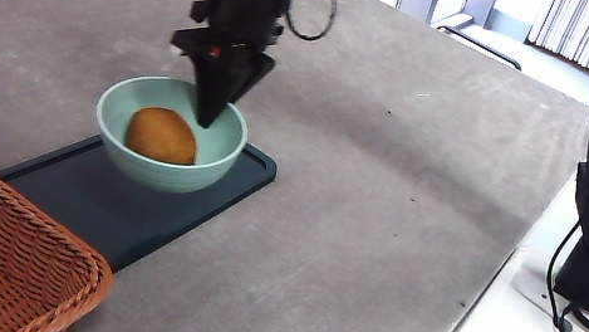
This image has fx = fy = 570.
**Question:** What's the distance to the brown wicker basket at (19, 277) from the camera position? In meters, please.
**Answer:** 0.447 meters.

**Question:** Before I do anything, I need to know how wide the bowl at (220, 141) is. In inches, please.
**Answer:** 5.1 inches.

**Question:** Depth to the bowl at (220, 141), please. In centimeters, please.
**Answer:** 57.4 centimeters.

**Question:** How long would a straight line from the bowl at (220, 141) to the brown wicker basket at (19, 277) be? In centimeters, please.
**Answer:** 22.0 centimeters.

